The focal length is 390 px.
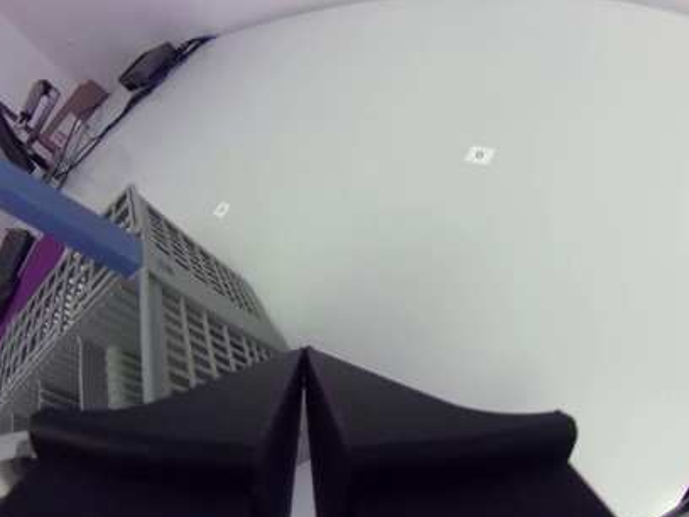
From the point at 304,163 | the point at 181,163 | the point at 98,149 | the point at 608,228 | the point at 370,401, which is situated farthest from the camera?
the point at 98,149

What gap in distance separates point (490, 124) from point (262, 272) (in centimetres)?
20.2

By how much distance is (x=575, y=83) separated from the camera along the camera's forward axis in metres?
0.234

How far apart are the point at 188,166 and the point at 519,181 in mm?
379

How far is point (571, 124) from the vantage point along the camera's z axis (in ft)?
0.724

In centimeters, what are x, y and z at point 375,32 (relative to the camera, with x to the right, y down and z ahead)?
(4.3, -26.9, 40.2)

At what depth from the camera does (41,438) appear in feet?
0.108

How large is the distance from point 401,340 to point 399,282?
36 mm

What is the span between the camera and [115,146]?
0.693 meters

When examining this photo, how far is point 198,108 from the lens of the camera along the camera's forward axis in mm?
535

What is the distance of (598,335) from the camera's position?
0.516 feet

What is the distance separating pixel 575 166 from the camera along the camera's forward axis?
0.206 m

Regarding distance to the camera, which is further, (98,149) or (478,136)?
(98,149)

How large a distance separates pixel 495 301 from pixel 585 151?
11.9 cm

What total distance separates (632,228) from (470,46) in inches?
9.17

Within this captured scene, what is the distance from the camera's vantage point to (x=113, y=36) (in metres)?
1.036

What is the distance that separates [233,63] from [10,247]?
0.824m

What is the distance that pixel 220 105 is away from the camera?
0.498 m

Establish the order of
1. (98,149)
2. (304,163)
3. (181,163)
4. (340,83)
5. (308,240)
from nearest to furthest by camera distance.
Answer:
1. (308,240)
2. (304,163)
3. (340,83)
4. (181,163)
5. (98,149)

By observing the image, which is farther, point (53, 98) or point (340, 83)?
point (53, 98)

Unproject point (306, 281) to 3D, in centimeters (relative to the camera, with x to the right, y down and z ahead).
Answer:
(-2.6, 1.5, 25.9)

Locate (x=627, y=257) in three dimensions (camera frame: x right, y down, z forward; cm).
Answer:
(15.3, 0.0, 16.6)

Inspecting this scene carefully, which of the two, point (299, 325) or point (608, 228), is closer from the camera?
point (608, 228)
